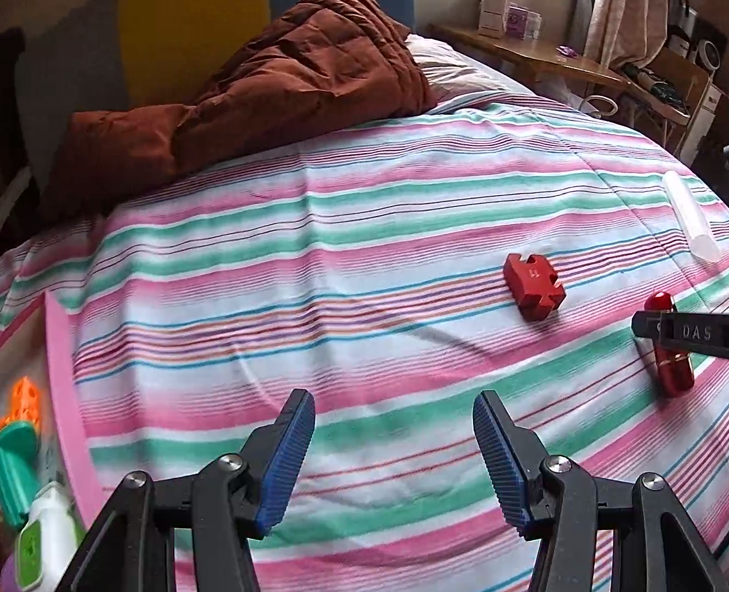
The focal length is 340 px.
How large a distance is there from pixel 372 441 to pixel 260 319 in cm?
9.7

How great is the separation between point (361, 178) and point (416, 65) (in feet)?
0.798

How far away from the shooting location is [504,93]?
41.0 cm

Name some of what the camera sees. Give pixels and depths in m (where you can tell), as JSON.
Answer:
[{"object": "white bottle", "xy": [43, 535]}, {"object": "brown quilt", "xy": [262, 85], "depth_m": 0.284}]

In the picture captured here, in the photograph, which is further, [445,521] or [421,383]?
[421,383]

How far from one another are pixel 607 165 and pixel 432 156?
24.2 cm

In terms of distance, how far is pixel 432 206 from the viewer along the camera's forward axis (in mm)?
263

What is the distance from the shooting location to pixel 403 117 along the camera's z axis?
0.379 metres

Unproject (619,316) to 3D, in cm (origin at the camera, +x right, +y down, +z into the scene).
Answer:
(18.1, 1.3, 19.4)

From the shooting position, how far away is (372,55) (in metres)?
0.339

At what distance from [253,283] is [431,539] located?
0.588 ft

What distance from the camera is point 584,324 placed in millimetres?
191

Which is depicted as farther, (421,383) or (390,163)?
(390,163)

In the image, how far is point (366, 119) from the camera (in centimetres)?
34.8

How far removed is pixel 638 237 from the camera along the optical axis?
0.813 ft

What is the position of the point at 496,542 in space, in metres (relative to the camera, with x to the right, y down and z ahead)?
(0.058, 0.113, 0.117)

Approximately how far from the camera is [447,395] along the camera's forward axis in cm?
16.8

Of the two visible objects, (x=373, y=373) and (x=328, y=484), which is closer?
(x=328, y=484)
